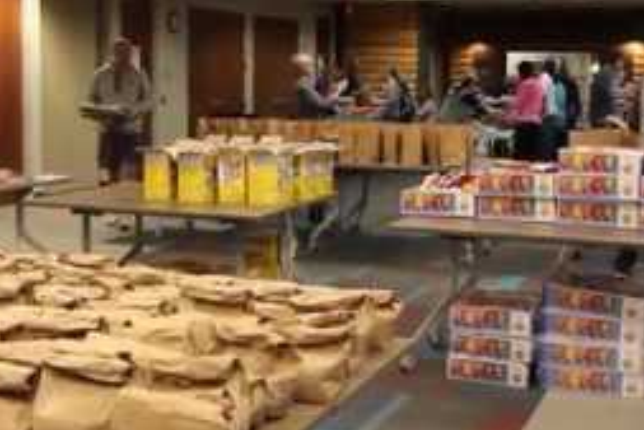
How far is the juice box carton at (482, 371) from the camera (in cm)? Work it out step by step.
Opposite edges: (445, 365), (530, 375)
True size ~ 38.9 cm
Apparent size = sqrt((530 - 445)**2 + (375 - 365)**2) = 86 px
Focal length ~ 1080 px
Distance = focal length * true size / apparent size = 1080 * 38.9 / 86 = 488.5 cm
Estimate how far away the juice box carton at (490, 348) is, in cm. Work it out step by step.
Opposite edges: (447, 341), (534, 350)
True size ~ 39.6 cm
Apparent size = sqrt((534 - 447)**2 + (350 - 341)**2) = 87 px
Distance = focal length * true size / apparent size = 1080 * 39.6 / 87 = 491.6 cm
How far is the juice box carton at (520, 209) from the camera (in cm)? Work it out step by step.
Opposite edges: (476, 205), (554, 209)
True size ~ 36.0 cm
Apparent size = sqrt((554 - 476)**2 + (209 - 205)**2) = 78 px
Distance = focal length * true size / apparent size = 1080 * 36.0 / 78 = 498.5 cm
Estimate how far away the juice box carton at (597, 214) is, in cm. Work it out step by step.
Opposite edges: (555, 207), (639, 216)
True size ~ 37.8 cm
Apparent size = sqrt((639 - 555)**2 + (216 - 207)**2) = 84 px
Distance = focal length * true size / apparent size = 1080 * 37.8 / 84 = 486.0 cm
